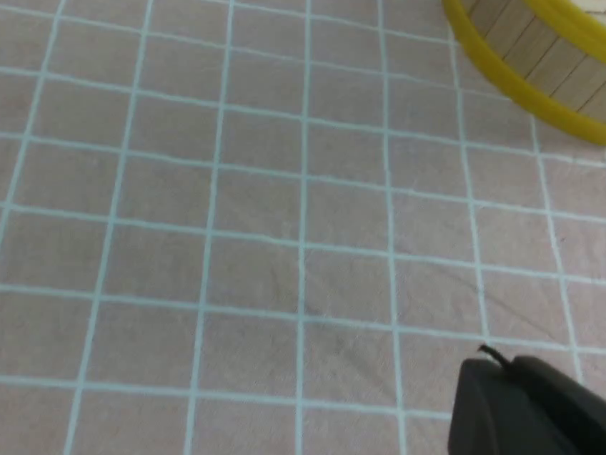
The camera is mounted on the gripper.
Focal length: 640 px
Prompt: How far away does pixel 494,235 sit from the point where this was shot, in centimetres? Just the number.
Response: 36.2

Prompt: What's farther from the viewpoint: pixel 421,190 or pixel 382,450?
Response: pixel 421,190

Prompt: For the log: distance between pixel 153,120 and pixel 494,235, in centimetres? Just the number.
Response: 19.5

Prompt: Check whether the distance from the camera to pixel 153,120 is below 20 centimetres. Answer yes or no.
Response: No.

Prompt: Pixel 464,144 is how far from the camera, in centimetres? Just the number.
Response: 38.8

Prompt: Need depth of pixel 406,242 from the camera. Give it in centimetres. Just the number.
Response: 34.5

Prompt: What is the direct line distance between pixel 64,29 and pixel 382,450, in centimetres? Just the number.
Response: 27.7

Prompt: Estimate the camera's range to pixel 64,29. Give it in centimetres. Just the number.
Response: 35.6

